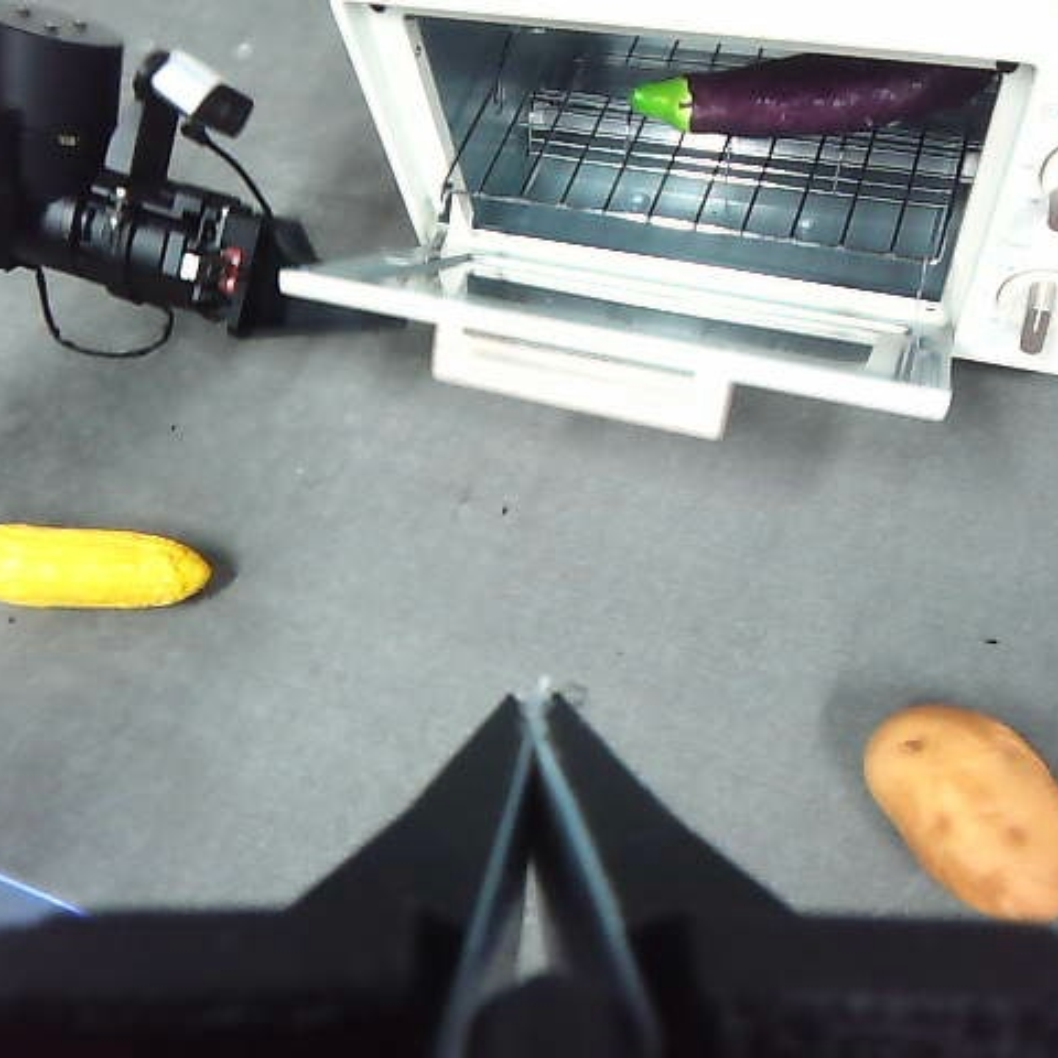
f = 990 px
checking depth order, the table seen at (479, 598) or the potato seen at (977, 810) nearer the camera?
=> potato
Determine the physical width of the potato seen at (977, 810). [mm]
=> 62
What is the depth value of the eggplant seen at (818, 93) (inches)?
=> 19.8
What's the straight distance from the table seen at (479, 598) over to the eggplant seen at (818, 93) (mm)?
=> 308
